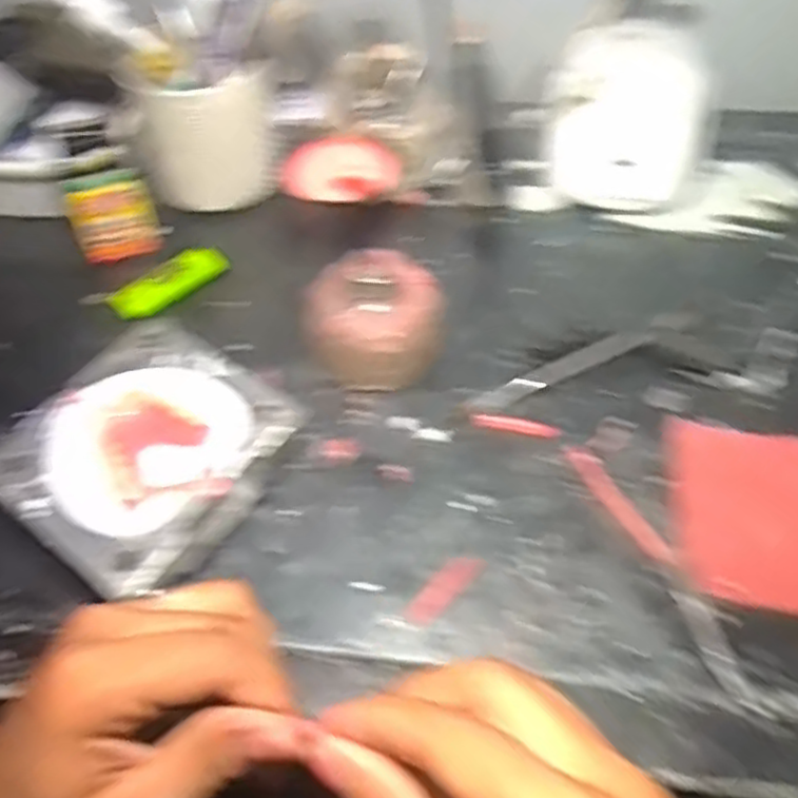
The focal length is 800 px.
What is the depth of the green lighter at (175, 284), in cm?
53.9
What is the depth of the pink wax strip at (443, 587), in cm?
40.1
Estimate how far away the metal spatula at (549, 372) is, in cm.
47.7
